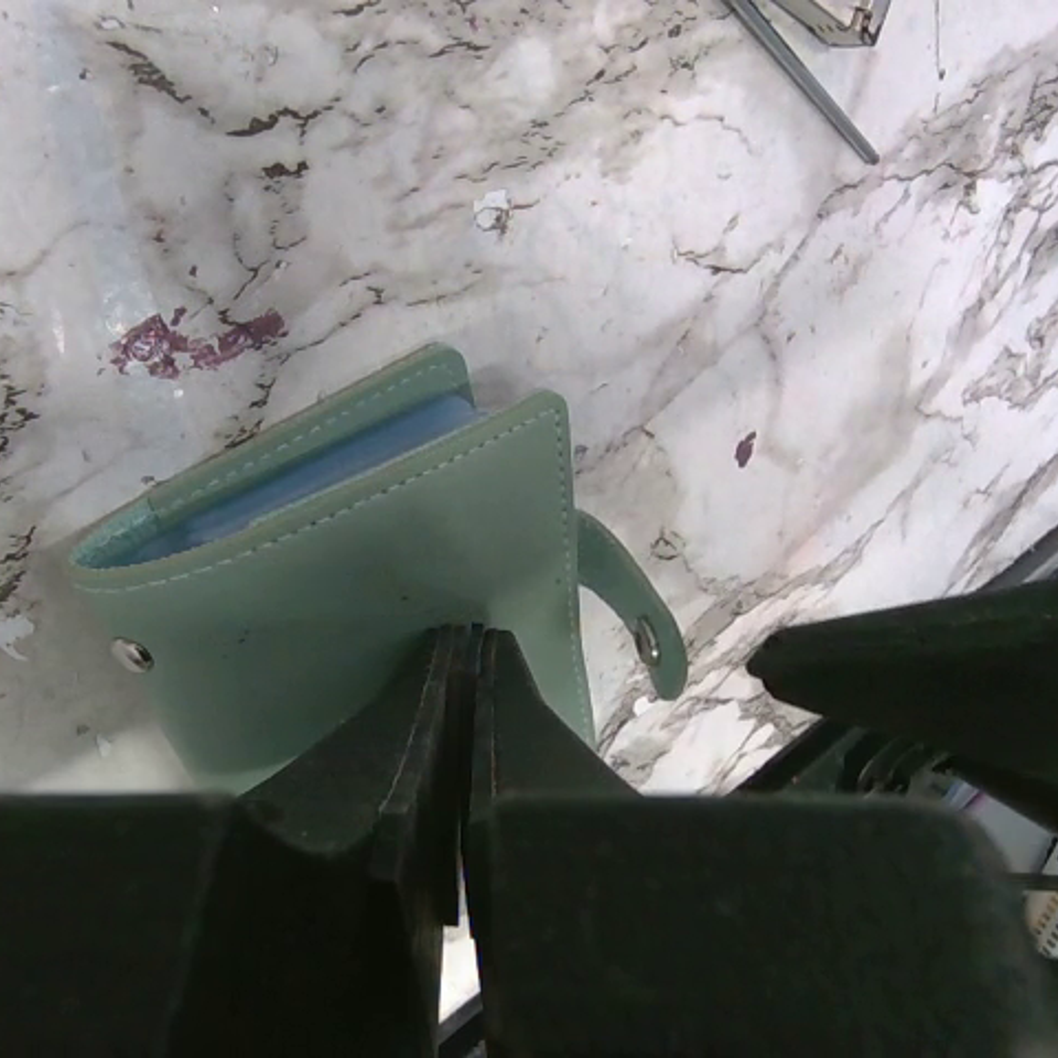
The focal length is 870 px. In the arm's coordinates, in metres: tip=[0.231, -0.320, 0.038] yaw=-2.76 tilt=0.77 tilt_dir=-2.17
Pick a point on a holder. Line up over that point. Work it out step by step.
Holder: at (347, 574)
Spot straight below the gripper: (387, 588)
Offset right in the picture ≈ -0.020 m
Offset up in the picture ≈ 0.021 m
Picture right, in the arm's axes = (cos(yaw), sin(yaw)) = (cos(-2.76), sin(-2.76)) = (-0.928, -0.372)
Picture up, in the arm's axes = (-sin(yaw), cos(yaw)) = (0.372, -0.928)
Move = offset right × picture right + offset up × picture up = -0.020 × (-0.928, -0.372) + 0.021 × (0.372, -0.928) = (0.026, -0.012) m
Target = tip + move = (0.231, -0.320) + (0.026, -0.012) = (0.257, -0.332) m
Distance to move = √(0.026² + (-0.012)²) = 0.029 m
Lined up before the move (within 0.02 m)? 0.029 ≥ 0.02, so no
